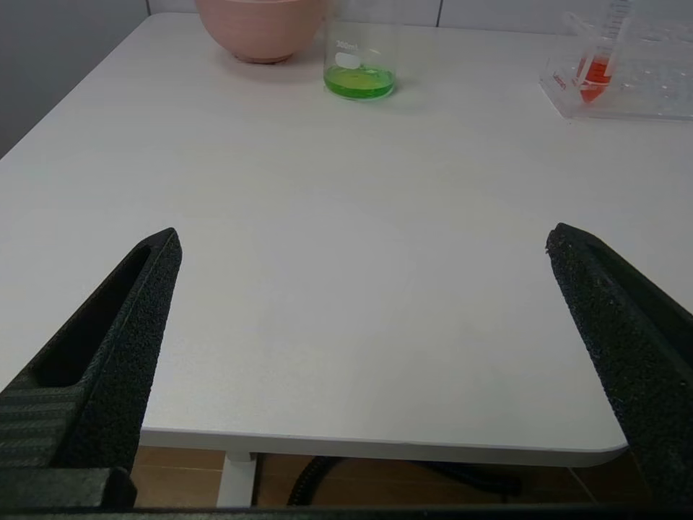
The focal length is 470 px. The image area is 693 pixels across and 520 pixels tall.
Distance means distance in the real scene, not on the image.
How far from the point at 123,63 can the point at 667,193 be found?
1.740 ft

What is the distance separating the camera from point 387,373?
245 millimetres

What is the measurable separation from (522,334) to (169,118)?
344mm

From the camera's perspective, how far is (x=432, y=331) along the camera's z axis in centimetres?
26.7

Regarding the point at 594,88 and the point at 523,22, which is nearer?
the point at 594,88

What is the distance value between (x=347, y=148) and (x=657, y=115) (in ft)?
1.05

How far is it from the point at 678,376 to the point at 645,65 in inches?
23.38

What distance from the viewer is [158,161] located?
367mm

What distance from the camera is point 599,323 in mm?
100

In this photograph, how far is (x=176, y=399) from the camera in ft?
0.74

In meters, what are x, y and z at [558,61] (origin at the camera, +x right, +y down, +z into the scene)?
(0.248, -0.232, 0.548)

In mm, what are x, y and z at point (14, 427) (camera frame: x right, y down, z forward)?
(-49, 24, 66)

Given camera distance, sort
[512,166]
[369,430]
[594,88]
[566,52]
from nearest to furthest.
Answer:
[369,430]
[512,166]
[594,88]
[566,52]

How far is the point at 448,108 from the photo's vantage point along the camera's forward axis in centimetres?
45.6

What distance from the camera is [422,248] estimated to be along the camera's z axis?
0.32 m

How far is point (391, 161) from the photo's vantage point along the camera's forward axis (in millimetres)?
386

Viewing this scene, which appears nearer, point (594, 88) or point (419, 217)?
point (419, 217)

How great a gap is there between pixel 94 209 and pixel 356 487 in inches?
28.44

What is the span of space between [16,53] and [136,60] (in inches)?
13.81

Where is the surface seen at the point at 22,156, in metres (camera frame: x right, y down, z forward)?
(-0.261, -0.084, 0.363)

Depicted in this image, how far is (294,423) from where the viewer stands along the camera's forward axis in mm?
222

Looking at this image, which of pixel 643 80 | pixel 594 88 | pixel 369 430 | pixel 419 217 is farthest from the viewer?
pixel 643 80

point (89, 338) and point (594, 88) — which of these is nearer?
point (89, 338)
